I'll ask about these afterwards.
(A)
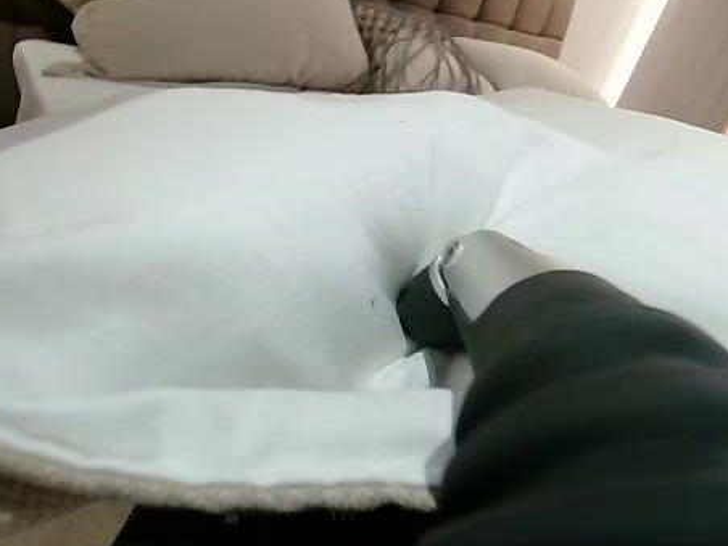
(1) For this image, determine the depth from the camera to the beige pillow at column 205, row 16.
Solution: 92.0 cm
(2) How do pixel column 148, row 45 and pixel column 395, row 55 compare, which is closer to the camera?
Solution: Pixel column 148, row 45
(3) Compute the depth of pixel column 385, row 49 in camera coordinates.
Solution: 117.4 cm
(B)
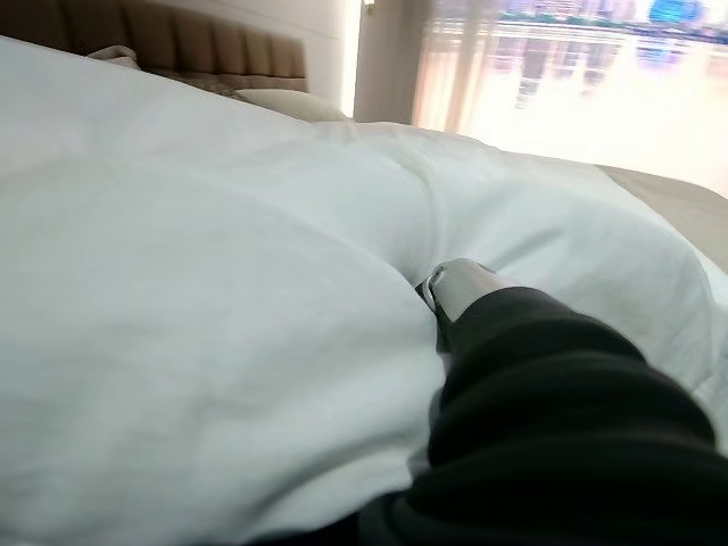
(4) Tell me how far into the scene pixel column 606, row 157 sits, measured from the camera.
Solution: 290.1 cm
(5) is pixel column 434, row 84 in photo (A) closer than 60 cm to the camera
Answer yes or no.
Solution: No
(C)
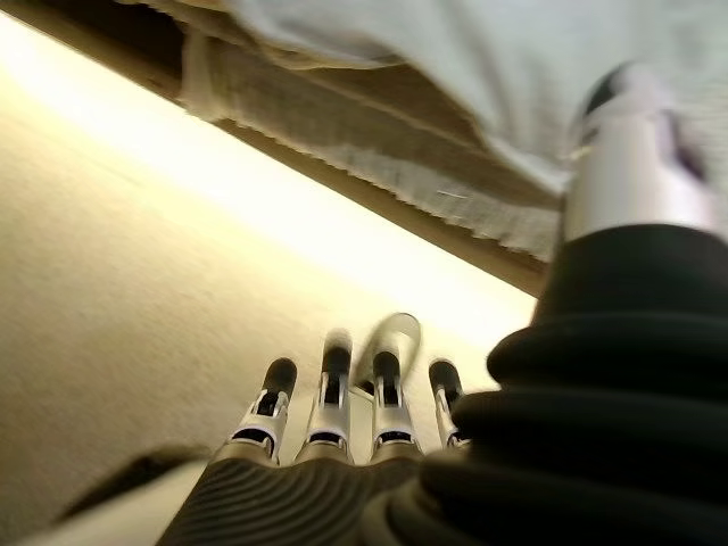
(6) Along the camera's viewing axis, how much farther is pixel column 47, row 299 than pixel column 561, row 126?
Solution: 19.1 cm
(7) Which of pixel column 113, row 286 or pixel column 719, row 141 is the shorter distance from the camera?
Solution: Pixel column 719, row 141
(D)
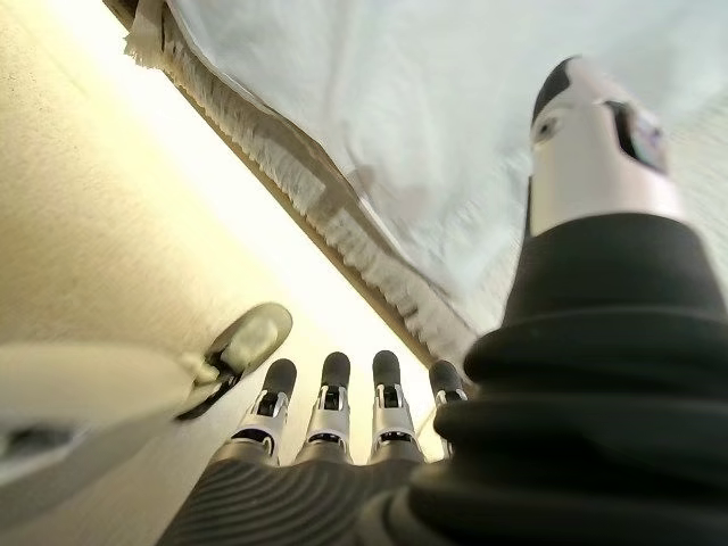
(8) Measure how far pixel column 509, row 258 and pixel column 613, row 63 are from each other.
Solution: 12.1 cm
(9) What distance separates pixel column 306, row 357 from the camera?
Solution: 49.0 cm
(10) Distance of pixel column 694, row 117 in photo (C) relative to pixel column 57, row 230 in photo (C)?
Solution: 54.2 cm
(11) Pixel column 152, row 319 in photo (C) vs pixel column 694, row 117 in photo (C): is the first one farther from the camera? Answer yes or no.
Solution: Yes
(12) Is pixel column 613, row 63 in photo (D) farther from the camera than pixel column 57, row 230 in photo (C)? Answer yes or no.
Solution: No
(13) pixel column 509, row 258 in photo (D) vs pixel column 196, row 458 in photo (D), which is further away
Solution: Pixel column 196, row 458 in photo (D)
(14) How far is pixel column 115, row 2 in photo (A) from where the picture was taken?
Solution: 85.5 cm
